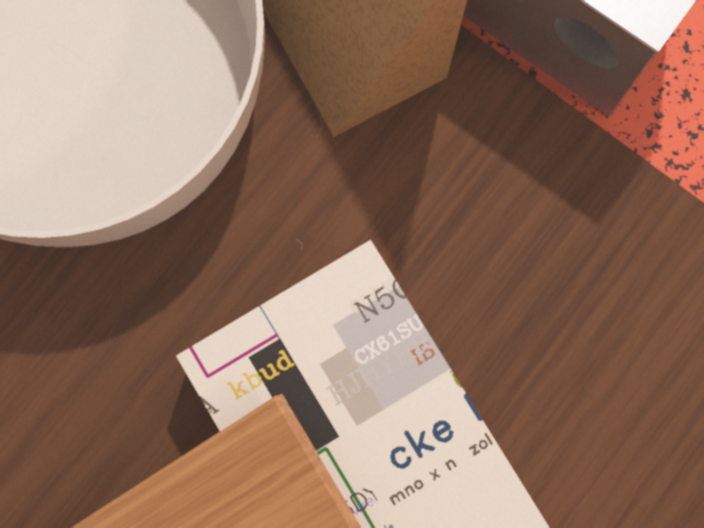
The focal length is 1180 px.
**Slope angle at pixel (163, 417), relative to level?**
0 degrees.

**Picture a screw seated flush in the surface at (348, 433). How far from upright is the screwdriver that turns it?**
0 degrees.

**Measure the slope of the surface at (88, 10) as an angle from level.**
0 degrees.

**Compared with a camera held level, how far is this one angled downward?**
80 degrees.

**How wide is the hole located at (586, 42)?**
22 millimeters.

